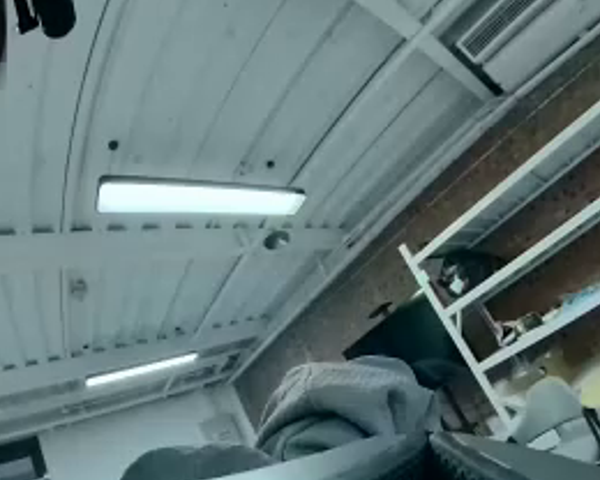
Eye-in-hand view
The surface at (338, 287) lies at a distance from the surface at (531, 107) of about 2.79 m.
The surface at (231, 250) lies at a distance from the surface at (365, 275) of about 1.42 m.
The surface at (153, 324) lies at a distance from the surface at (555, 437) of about 4.16 m.
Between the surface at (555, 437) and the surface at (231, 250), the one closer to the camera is the surface at (555, 437).
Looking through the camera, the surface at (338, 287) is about 4.07 m away.
